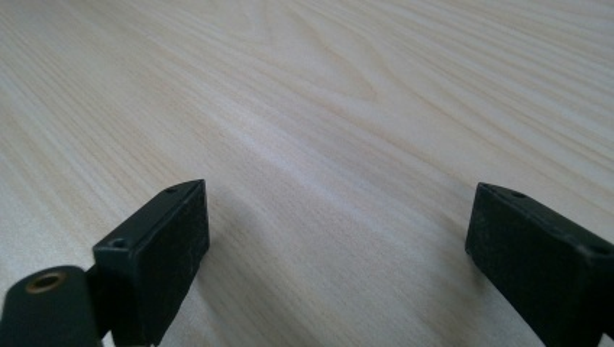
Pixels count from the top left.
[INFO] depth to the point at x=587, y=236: 2.4 inches.
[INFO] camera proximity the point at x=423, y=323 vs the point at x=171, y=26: The point at x=423, y=323.
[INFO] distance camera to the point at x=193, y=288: 3.8 inches.
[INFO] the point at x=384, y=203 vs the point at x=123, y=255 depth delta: 2.3 inches.
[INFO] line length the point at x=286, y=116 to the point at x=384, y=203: 2.1 inches.
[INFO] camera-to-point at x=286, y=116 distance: 5.1 inches.
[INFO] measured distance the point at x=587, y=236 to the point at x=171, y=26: 6.9 inches.
